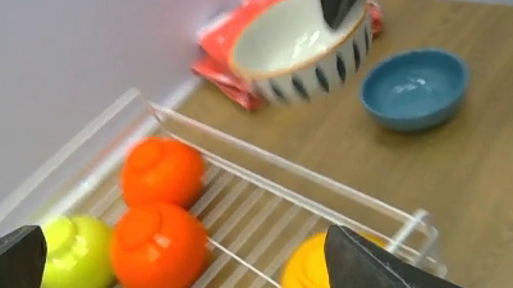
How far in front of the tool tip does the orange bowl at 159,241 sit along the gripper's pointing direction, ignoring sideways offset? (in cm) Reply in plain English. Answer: I'd say 19.3 cm.
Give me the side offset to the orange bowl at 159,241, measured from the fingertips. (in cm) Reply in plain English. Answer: It's 3.9 cm to the left.
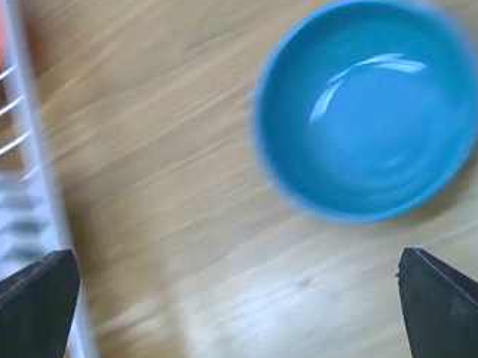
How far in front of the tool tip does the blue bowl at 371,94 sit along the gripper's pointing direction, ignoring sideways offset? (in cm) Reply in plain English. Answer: I'd say 16.6 cm.
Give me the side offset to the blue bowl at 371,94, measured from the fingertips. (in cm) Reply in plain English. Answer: It's 7.0 cm to the right.
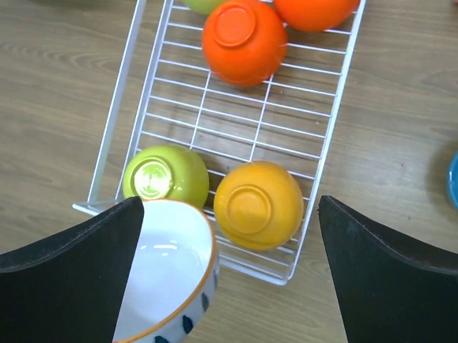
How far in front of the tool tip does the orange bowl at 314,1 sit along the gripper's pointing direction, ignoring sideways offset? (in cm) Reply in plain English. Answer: I'd say 28.2 cm.
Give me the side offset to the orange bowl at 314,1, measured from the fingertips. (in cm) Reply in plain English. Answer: It's 9.0 cm to the right.
